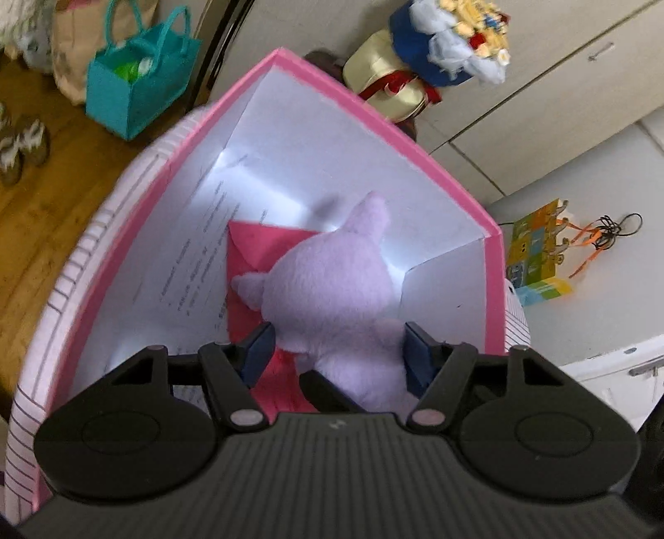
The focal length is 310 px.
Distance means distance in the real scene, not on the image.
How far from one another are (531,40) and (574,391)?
0.866 meters

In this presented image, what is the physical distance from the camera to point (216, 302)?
18.7cm

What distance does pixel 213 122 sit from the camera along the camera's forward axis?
11.7 cm

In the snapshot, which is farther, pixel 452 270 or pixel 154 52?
pixel 154 52

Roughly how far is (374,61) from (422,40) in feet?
0.447

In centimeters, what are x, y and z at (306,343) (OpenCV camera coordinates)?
(-1.3, 4.1, 14.0)

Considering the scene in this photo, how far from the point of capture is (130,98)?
0.514 metres

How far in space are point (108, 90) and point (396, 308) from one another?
29.59 inches

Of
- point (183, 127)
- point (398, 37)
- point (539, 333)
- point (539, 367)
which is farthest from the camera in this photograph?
point (539, 333)

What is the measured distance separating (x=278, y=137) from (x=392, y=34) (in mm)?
452

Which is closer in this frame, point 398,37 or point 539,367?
point 539,367

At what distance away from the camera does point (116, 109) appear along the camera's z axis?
537mm

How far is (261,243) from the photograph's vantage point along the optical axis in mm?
213

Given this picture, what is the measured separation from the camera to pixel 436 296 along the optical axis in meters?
0.243

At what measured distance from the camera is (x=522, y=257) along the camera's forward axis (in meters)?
0.747

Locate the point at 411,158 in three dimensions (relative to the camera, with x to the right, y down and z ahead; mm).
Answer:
(48, -61, 184)

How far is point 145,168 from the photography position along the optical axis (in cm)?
18.9

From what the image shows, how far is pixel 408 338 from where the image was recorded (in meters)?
0.132

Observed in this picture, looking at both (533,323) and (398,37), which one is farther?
(533,323)

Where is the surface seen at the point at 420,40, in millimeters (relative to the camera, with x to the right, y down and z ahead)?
(146, -371, 425)

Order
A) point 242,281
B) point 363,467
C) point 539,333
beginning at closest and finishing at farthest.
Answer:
point 363,467
point 242,281
point 539,333

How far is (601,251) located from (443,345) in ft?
2.783

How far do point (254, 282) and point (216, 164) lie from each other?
9.8 centimetres
